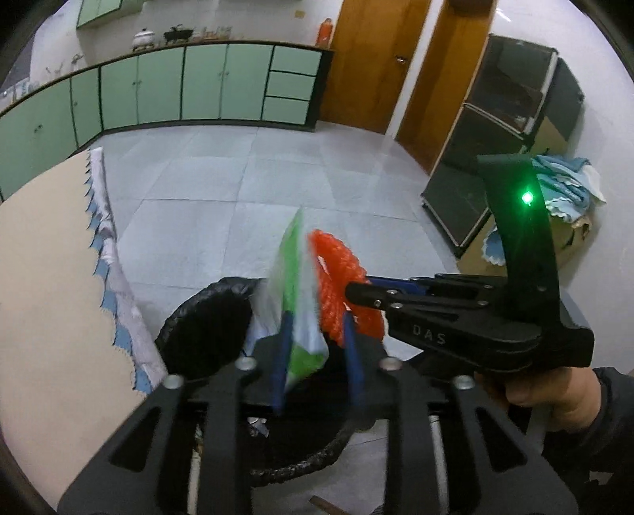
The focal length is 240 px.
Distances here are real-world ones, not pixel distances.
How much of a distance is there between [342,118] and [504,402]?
111.09 inches

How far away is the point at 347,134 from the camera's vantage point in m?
2.17

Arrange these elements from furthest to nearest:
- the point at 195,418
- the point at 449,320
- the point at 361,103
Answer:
the point at 361,103 → the point at 449,320 → the point at 195,418

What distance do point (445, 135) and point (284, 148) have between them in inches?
61.35

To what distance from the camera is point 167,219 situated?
2.946ft

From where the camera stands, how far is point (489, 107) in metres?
0.78

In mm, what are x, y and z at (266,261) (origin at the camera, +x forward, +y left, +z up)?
(868, 188, -5)

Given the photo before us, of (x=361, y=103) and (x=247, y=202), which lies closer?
(x=247, y=202)

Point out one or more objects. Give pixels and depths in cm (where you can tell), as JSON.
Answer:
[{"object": "net", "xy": [337, 285]}, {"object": "black-lined trash bin", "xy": [198, 329], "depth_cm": 37.8}, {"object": "black cabinet", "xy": [465, 155], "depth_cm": 102.9}, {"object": "beige cloth", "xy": [48, 285]}]

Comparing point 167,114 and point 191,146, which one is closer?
point 191,146

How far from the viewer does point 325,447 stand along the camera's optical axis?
25.7cm

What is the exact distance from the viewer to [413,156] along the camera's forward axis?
2.20m

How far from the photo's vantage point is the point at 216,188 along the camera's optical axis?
1.11 m

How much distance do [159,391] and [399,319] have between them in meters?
0.11

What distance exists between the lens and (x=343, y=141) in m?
1.97

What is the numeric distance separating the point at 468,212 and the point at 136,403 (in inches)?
52.15

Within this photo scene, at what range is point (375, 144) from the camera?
213.9cm

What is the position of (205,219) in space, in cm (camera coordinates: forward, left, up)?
(94.8, 47.9, 17.1)
